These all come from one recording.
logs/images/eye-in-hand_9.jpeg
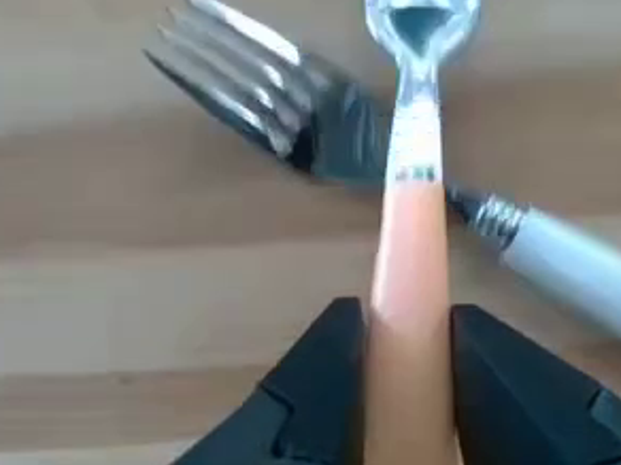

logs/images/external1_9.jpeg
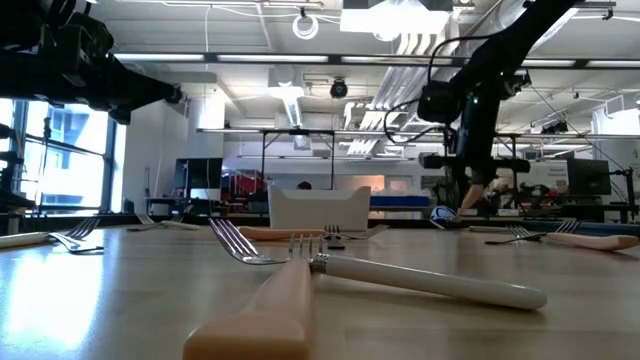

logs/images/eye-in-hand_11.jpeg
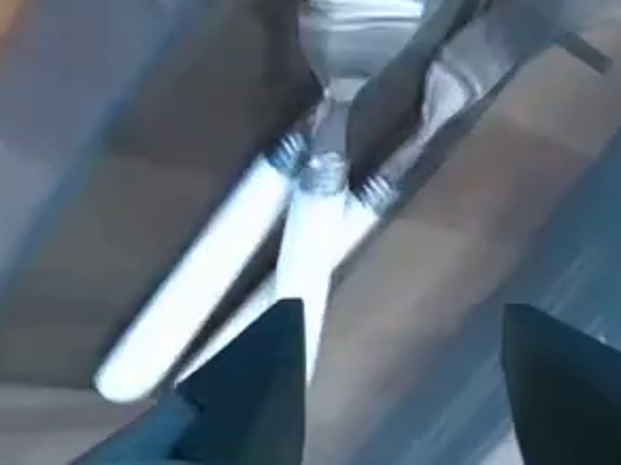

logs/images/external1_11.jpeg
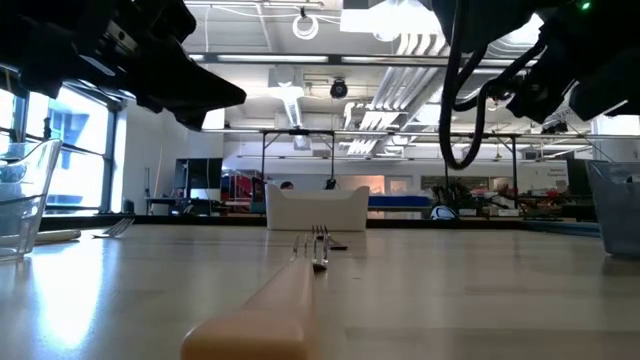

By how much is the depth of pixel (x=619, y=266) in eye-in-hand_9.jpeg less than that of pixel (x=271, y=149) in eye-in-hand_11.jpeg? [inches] 0.9 inches.
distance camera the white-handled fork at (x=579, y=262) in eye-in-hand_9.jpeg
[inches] 6.0 inches.
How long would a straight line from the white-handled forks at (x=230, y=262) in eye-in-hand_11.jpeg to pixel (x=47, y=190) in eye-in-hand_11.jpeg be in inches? 2.0 inches.
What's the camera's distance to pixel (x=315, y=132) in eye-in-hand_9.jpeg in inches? 6.4 inches.
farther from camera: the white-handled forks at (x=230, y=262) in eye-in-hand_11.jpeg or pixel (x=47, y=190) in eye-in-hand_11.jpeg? The white-handled forks at (x=230, y=262) in eye-in-hand_11.jpeg.
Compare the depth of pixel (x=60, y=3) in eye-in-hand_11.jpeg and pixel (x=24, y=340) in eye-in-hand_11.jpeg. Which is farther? Pixel (x=24, y=340) in eye-in-hand_11.jpeg.
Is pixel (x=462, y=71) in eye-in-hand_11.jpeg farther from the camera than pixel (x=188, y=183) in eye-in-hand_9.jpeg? Yes.
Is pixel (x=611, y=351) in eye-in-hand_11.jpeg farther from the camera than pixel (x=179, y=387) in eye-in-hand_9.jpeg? No.
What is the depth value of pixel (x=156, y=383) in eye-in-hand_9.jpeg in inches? 6.5 inches.
